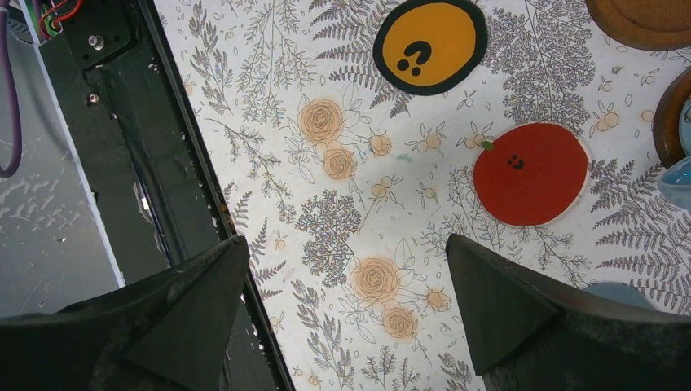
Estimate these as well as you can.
**which way to nudge the arm for the red round coaster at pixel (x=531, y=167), left or right
Use a full sentence.**
To bring the tool in line with the red round coaster, nudge it right.

**Please report the distance between the lens and the red round coaster. Measure in mm. Use a full sentence.**
The estimated depth of the red round coaster from the camera is 277 mm.

